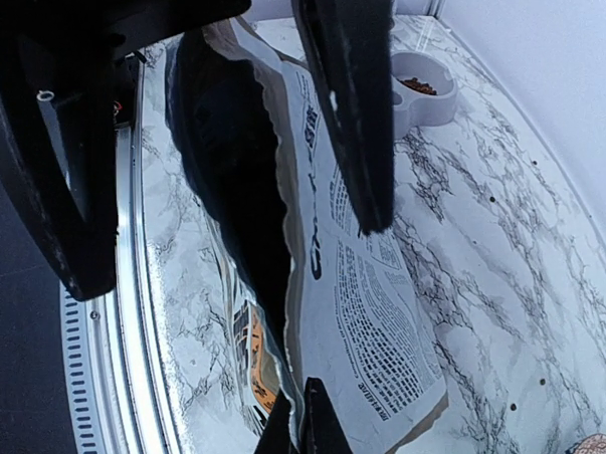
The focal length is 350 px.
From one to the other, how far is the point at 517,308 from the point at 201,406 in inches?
16.09

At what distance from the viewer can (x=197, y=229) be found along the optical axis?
1.373ft

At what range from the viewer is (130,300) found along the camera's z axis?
0.37m

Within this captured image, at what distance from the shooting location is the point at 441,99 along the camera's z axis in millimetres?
502

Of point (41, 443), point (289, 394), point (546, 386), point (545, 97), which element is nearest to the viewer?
point (289, 394)

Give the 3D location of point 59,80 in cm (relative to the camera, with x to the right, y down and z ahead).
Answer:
(-6.6, -4.0, 7.3)

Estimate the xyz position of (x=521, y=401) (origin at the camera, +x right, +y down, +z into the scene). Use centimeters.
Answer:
(27.4, 22.0, 33.9)

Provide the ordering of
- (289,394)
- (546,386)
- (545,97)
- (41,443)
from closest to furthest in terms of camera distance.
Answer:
(289,394)
(41,443)
(546,386)
(545,97)

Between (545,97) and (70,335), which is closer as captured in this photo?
(70,335)

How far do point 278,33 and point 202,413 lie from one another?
0.68m

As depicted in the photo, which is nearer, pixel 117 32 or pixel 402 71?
pixel 117 32

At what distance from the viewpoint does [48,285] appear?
363mm

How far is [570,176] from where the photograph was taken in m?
0.52

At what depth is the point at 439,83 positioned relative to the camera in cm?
56.1

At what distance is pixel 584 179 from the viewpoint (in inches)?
19.80

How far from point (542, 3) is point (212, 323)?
79.4 centimetres

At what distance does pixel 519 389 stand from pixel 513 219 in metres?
0.25

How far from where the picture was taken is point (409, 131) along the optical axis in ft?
1.72

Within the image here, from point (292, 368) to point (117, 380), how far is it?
344 millimetres

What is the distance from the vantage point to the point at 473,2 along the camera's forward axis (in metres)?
0.64

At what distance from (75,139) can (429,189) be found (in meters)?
0.47

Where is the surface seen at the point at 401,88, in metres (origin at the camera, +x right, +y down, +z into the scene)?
(0.155, -0.215, 0.498)

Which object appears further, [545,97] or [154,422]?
[545,97]
